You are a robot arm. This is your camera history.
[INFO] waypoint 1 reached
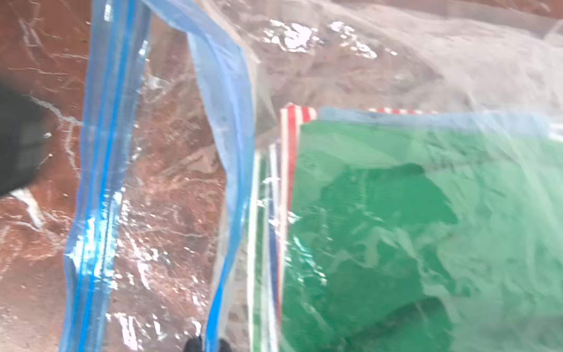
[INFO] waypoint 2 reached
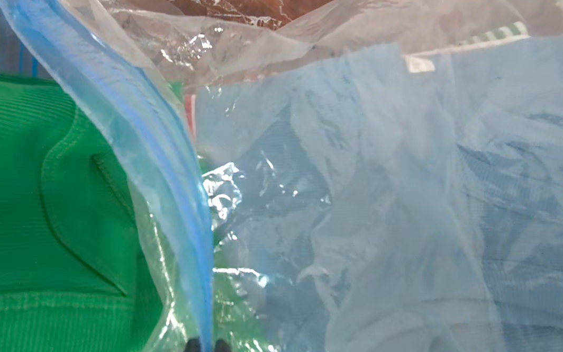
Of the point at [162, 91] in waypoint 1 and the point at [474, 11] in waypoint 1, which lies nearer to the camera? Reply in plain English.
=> The point at [162, 91] in waypoint 1, by the look of it.
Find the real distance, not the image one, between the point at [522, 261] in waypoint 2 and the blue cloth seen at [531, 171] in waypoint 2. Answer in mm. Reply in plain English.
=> That's roughly 47 mm.
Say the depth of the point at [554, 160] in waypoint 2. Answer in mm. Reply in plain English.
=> 237 mm.
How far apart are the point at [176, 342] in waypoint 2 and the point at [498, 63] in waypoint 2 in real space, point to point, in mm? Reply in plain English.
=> 248 mm
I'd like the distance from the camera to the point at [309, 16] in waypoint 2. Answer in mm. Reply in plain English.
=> Close to 297 mm.
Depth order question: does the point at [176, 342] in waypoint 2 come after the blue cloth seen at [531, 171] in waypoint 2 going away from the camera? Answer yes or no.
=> No
